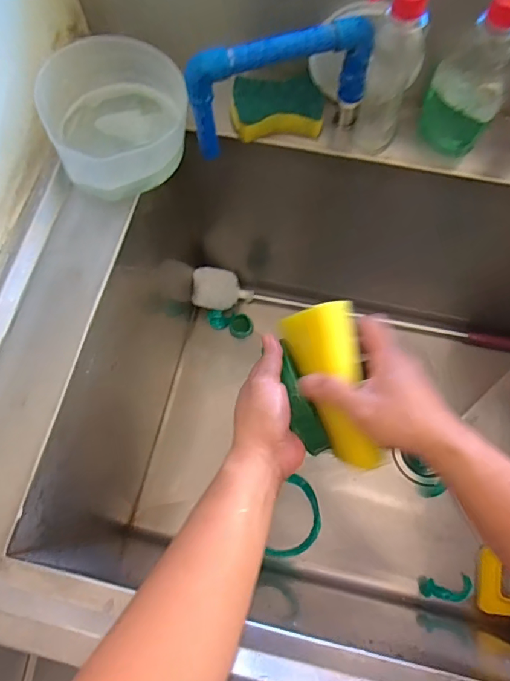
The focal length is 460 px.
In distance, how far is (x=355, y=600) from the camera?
2.282ft

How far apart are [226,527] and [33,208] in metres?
0.36

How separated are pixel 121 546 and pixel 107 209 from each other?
48.8cm

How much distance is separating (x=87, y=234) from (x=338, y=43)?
30.2 cm

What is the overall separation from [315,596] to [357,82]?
0.71m

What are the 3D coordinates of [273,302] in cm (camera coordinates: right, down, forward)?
(3.5, -7.2, 85.9)

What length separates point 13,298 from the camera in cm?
44.2

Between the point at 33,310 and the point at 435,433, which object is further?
the point at 33,310

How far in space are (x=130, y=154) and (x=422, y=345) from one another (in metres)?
0.59

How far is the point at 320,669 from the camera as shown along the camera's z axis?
0.34m

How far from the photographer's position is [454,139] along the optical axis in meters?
0.49

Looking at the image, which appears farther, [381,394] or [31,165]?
[31,165]

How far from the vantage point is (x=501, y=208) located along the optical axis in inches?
30.27

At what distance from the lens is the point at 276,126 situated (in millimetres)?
500

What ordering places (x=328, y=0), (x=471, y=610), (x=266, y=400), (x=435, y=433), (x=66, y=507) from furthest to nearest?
1. (x=471, y=610)
2. (x=66, y=507)
3. (x=328, y=0)
4. (x=266, y=400)
5. (x=435, y=433)

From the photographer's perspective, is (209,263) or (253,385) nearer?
(253,385)

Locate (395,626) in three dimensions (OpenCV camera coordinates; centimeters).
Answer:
(21.3, 43.2, 69.0)

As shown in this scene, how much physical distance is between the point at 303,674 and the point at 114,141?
52.2cm

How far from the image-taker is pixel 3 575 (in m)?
0.36

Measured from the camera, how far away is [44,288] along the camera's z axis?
45.2 centimetres

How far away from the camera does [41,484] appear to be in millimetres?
403

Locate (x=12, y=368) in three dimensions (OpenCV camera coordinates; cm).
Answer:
(-22.6, 2.6, 42.4)

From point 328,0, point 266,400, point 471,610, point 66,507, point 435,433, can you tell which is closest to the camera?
point 435,433
